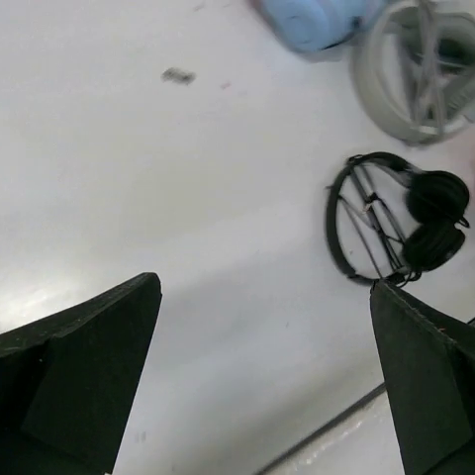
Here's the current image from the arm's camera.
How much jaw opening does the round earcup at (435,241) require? 5 cm
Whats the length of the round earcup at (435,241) 7 cm
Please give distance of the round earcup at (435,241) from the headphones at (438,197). 5 cm
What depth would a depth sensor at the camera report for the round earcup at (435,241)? 44 cm
